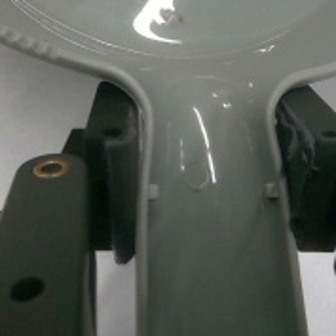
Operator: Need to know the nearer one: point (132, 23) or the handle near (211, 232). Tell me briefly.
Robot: That would be the handle near (211, 232).
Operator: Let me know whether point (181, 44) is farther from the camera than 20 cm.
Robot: no
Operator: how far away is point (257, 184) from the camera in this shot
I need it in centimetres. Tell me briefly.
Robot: Estimated at 8.9 cm.
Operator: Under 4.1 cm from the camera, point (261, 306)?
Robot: no
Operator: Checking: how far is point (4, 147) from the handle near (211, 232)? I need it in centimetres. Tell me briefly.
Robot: They're about 7.8 cm apart.
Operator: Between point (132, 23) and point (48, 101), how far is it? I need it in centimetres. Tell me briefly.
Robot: It's about 4.1 cm.
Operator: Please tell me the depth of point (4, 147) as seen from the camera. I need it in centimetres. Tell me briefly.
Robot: The camera is 13.0 cm from point (4, 147).
